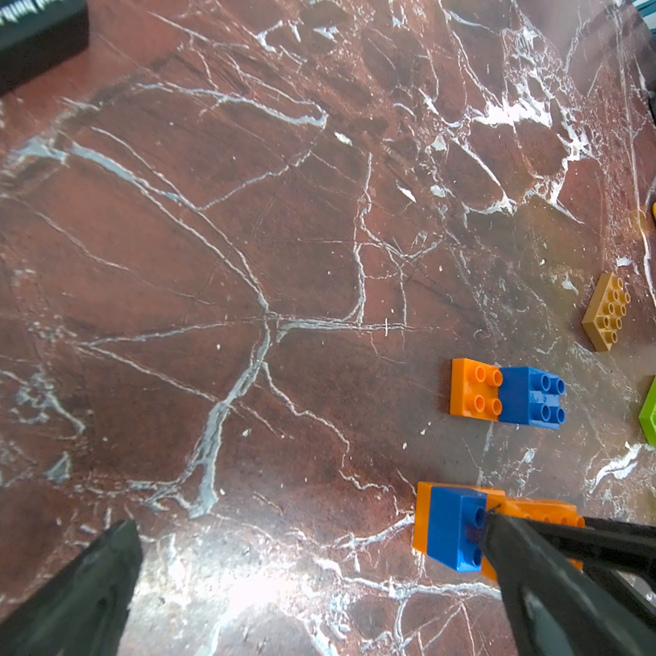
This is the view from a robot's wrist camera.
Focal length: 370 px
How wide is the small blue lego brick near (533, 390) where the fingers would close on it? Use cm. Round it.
Approximately 4 cm.
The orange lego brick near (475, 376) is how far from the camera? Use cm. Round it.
About 21 cm from the camera.
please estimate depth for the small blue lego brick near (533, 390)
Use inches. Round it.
Approximately 8 in.
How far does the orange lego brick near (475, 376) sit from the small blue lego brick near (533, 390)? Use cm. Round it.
About 4 cm.
